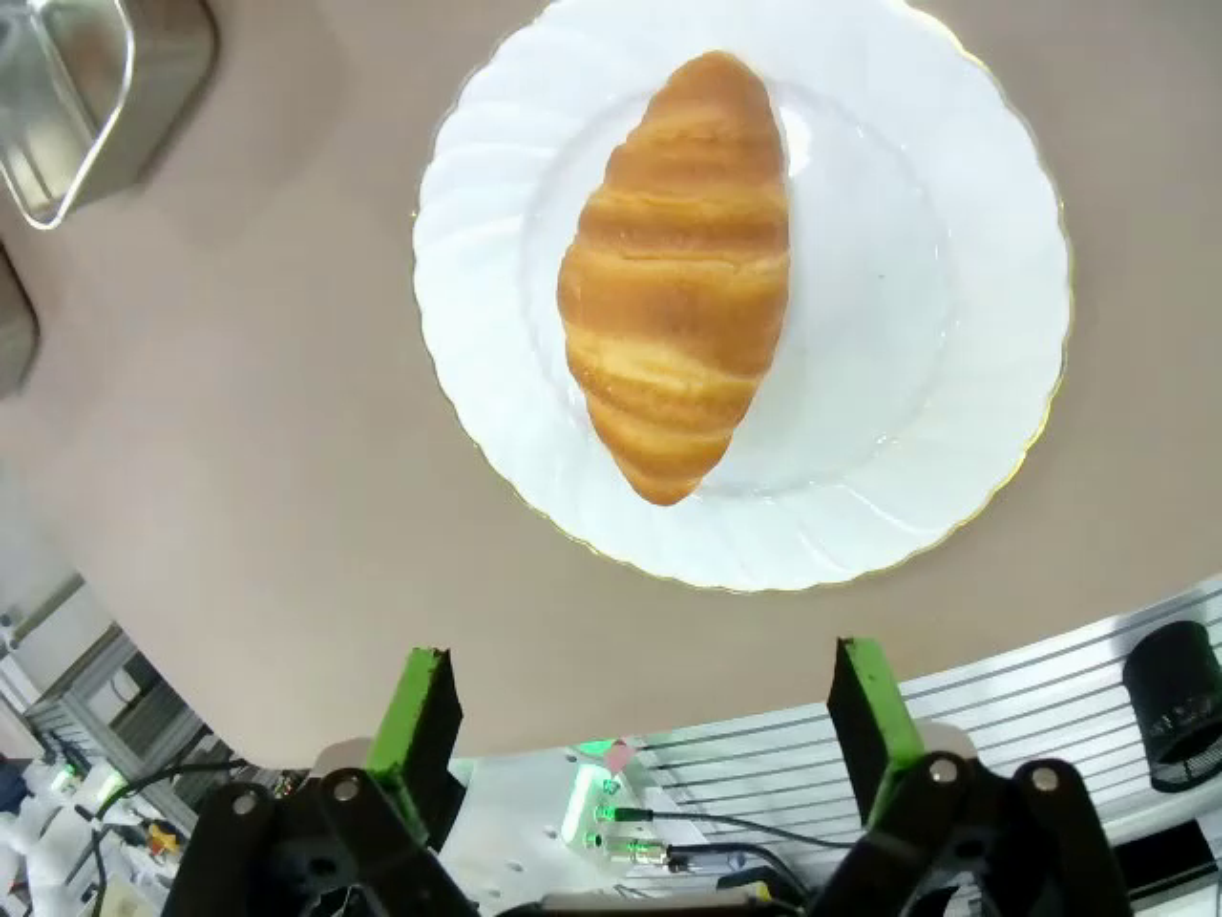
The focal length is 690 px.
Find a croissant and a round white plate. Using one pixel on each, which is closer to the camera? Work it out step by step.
Croissant: at (673, 295), depth: about 17.8 cm
Round white plate: at (902, 405), depth: about 21.5 cm
Depths: 17.8 < 21.5
Closer: croissant
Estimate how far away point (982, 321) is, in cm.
18.9
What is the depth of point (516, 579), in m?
0.32
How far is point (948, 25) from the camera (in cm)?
15.5
